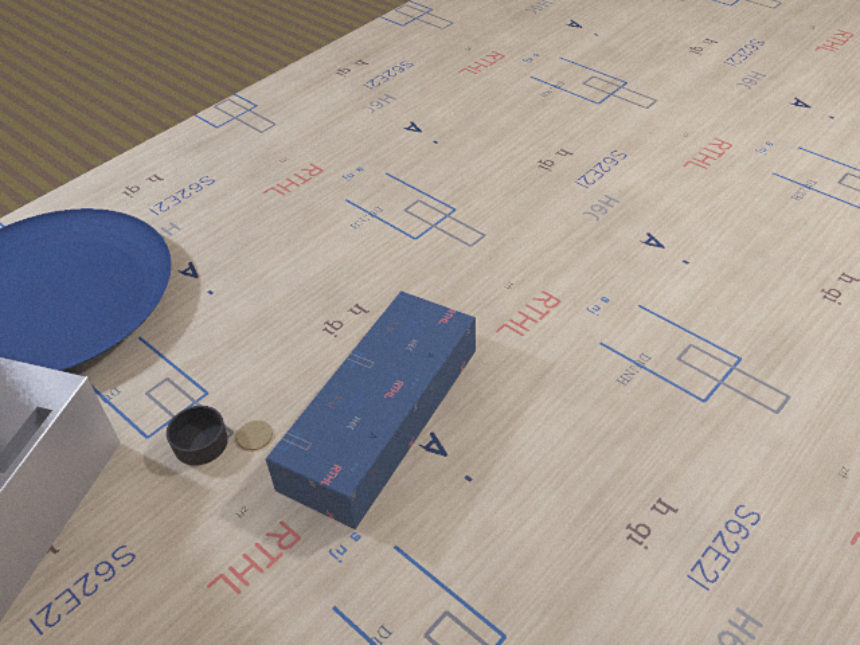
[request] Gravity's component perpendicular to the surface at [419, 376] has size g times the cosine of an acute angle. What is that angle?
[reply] 0 deg.
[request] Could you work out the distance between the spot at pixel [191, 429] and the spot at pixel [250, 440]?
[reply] 43 mm.
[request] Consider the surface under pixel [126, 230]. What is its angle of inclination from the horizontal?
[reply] 31 deg.
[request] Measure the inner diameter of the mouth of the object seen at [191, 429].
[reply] 35 mm.
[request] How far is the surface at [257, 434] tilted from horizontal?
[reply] 0 deg.
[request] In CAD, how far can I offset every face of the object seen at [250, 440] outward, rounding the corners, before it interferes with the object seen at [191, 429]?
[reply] 6 mm.
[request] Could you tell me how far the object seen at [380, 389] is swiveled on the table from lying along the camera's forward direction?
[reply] 31 deg.
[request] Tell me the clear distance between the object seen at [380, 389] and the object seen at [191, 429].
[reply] 50 mm.
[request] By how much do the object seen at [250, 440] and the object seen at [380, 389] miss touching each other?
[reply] 27 mm.
